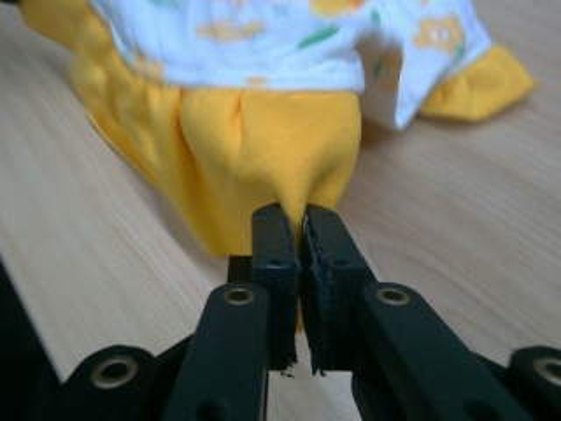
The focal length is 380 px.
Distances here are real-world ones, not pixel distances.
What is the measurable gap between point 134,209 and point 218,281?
0.200 ft

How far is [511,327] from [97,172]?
20.7 cm

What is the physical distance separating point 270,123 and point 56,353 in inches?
5.17

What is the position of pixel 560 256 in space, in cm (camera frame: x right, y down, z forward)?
(11.7, 1.9, 16.5)

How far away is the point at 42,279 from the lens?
0.563ft

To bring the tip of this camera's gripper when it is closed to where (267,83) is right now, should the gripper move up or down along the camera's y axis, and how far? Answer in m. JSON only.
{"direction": "up", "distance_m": 0.052}

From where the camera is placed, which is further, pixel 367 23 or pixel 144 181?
pixel 144 181

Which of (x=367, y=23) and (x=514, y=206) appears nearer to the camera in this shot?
(x=367, y=23)

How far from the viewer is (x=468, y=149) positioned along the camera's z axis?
0.648 ft

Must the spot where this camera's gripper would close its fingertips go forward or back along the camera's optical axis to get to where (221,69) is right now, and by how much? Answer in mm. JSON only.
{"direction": "forward", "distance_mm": 26}

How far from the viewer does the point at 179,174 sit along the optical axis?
151 millimetres

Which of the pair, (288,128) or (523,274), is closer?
(288,128)

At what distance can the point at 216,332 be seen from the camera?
6.0cm

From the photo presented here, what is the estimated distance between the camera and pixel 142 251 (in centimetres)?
17.7

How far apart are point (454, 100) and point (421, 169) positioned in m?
0.043

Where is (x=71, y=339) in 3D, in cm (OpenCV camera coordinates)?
(-8.9, 5.5, 15.6)

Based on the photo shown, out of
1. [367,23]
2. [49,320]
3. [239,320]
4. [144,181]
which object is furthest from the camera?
[144,181]

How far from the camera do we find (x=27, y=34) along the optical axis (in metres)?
0.280

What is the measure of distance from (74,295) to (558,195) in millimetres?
225

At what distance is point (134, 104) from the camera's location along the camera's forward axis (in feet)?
0.517

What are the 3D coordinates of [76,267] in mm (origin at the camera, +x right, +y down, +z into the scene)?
(-97, 27, 174)

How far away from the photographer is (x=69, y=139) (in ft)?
0.716

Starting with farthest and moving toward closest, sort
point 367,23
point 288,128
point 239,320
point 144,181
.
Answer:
point 144,181, point 367,23, point 288,128, point 239,320

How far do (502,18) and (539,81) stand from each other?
0.196ft

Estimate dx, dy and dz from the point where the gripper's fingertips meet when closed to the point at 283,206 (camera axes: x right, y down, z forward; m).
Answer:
(-0.002, -0.008, -0.004)

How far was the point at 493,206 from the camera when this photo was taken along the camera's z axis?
0.180 metres

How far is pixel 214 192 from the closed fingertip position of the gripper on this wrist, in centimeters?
4.1
